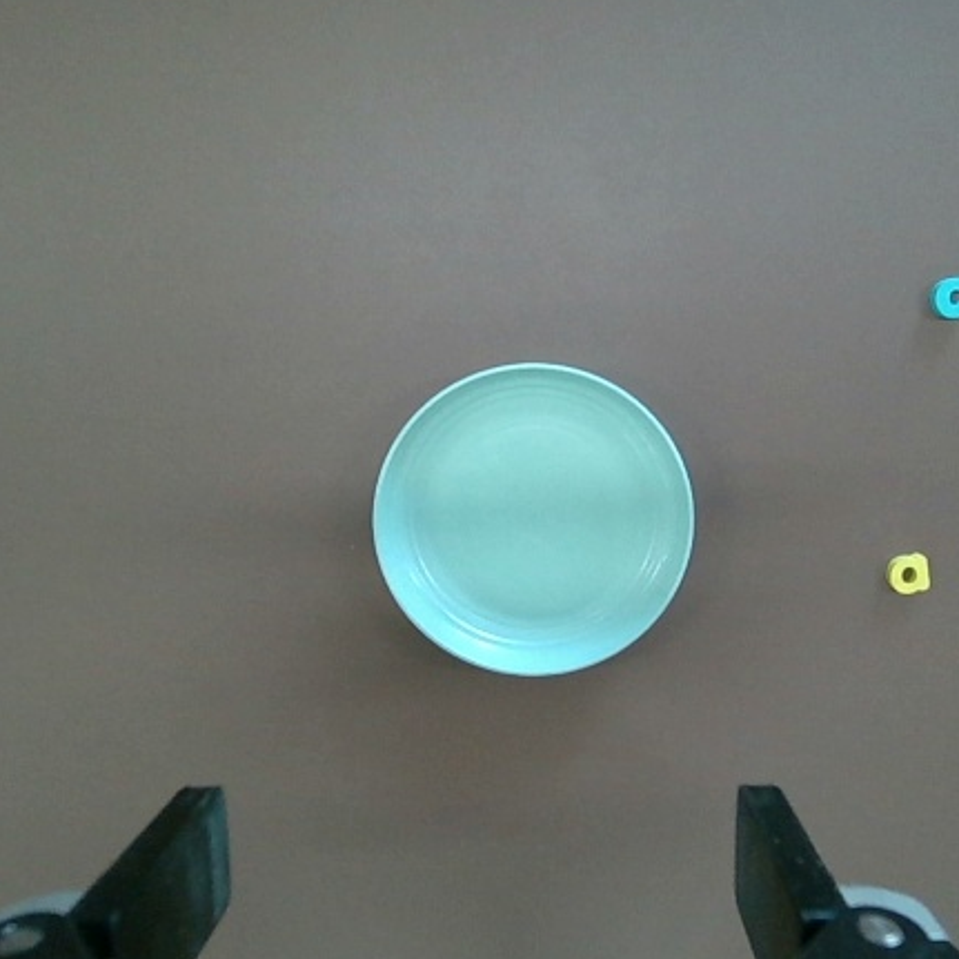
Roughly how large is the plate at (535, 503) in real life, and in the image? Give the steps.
Real size ≈ 19.6 cm
Edges: (374, 519), (693, 519)
Size in pixels = 693 - 374 = 319 px
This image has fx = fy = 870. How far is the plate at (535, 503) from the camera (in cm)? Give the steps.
Depth = focal length * real size / size in pixels = 870 * 19.6 / 319 = 53.5 cm
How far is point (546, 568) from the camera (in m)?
0.557
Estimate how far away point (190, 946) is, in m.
0.133
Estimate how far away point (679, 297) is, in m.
0.534
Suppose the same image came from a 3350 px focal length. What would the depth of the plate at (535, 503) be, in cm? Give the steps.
Depth = focal length * real size / size in pixels = 3350 * 19.6 / 319 = 205.8 cm
